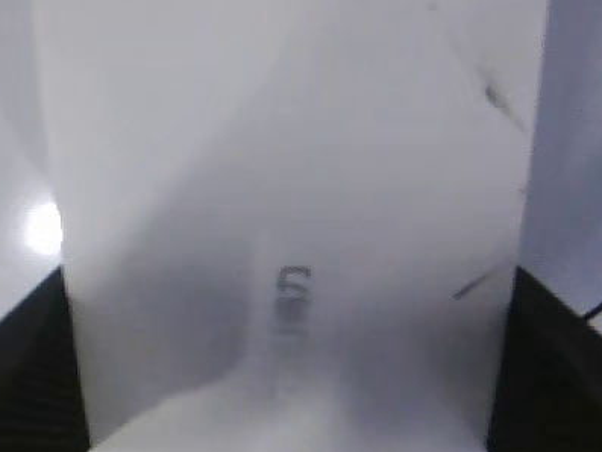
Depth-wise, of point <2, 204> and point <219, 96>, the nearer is point <219, 96>.
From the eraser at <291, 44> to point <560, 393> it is 0.051 m.
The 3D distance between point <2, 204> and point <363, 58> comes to 0.086 m.
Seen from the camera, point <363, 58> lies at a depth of 0.088 m.
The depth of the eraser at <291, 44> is 0.087 m.
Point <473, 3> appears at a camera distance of 0.085 m.
